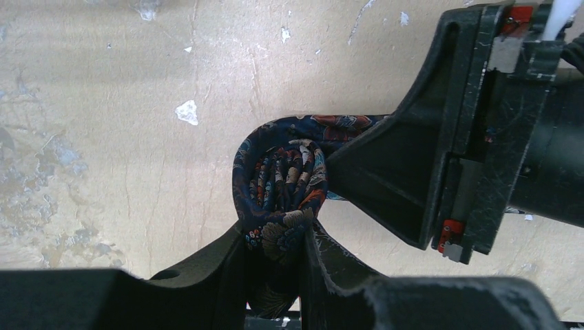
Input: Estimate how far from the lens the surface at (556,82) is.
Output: about 0.098 m
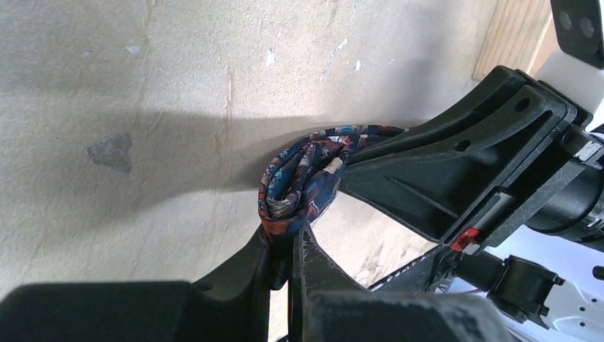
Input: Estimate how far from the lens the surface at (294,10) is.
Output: about 0.158 m
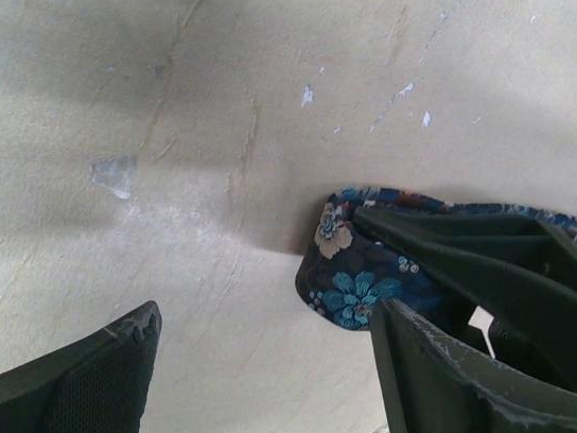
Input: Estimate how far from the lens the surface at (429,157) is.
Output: about 0.243 m
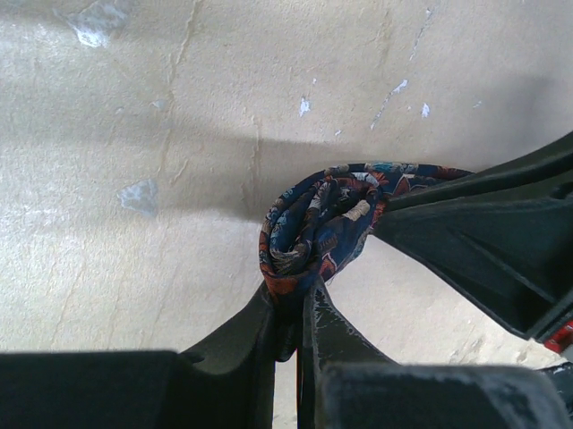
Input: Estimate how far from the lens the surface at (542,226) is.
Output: about 0.136 m
